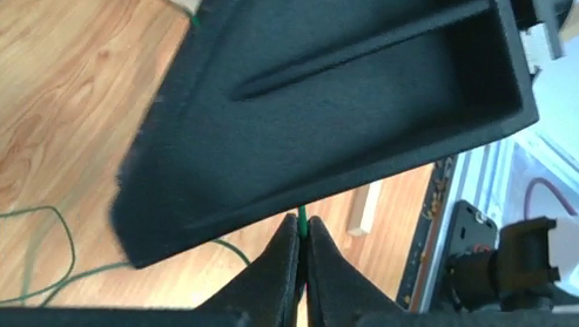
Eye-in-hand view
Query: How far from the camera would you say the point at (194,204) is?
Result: 9.4 centimetres
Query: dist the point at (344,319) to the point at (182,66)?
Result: 5.0 centimetres
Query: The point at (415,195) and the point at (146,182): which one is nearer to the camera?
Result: the point at (146,182)
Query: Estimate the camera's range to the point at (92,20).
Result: 45.4 centimetres
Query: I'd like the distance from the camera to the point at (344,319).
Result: 7.2 centimetres
